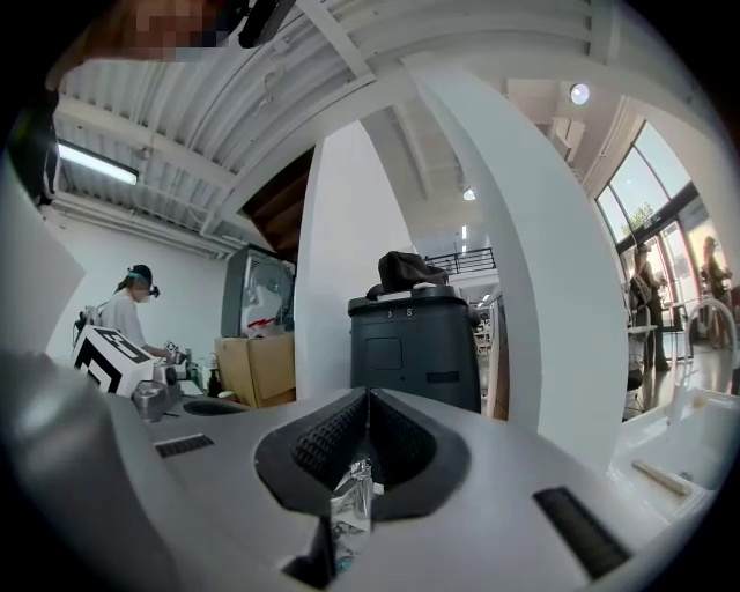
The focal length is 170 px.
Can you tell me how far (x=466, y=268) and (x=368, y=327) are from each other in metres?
5.928

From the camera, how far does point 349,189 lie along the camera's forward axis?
1.286 m

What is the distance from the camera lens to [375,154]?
2154 millimetres

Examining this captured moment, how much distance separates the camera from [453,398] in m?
0.543

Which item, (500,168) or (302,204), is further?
(302,204)

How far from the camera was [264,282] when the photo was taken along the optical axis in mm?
1442

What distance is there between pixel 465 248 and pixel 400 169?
3.415m

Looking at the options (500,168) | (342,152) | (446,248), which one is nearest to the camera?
(500,168)

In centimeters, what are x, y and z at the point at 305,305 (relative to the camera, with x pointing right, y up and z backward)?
(-29.9, -2.6, -78.6)

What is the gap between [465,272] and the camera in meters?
5.372

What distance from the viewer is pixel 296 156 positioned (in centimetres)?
117.4

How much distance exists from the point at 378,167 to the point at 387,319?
250.4 centimetres

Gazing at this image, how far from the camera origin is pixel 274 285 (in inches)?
60.52

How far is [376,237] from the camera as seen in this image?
1.652 metres

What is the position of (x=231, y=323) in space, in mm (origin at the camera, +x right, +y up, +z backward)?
(-1191, -198, -1272)

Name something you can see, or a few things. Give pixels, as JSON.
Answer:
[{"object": "crinkled silvery wrapper", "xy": [350, 496]}]

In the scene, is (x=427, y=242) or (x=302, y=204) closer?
(x=302, y=204)

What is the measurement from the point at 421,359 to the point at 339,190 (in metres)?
1.217
